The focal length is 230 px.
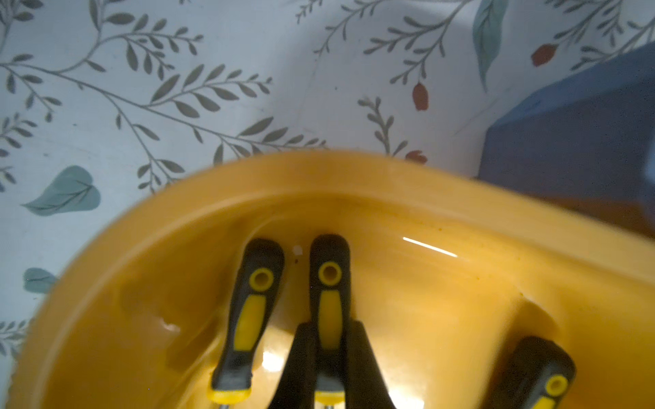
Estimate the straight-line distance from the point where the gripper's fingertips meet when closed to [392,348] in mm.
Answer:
31

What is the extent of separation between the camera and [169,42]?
0.091 metres

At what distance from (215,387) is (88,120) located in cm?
11.2

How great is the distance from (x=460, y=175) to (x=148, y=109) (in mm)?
131

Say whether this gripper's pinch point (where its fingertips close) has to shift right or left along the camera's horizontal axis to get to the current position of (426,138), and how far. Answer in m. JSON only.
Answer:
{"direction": "right", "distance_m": 0.041}

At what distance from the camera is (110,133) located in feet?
0.308

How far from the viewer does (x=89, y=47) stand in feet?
0.298

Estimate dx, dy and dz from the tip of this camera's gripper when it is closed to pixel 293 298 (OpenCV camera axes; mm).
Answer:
(-14, -13, 2)

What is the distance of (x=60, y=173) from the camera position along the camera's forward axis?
0.313 feet

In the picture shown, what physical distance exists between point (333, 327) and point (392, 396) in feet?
0.171

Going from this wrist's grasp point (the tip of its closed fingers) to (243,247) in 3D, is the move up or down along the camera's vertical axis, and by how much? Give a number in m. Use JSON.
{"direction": "up", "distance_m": 0.034}

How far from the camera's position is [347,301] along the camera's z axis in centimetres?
8.7

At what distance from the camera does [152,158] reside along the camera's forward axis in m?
0.095

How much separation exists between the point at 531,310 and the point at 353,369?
8.3 centimetres

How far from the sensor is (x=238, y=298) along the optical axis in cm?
8.3

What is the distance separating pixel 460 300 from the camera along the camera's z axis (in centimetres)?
9.8

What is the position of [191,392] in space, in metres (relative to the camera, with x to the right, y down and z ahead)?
(-0.058, 0.075, 0.098)

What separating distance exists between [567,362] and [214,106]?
0.164 meters

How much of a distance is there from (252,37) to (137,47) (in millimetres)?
46

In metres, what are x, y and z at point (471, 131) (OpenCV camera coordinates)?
(0.060, -0.028, 0.095)

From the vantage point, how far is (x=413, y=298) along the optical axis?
0.322 ft

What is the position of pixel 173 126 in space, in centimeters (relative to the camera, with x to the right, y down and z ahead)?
(-6.3, -3.0, 9.4)
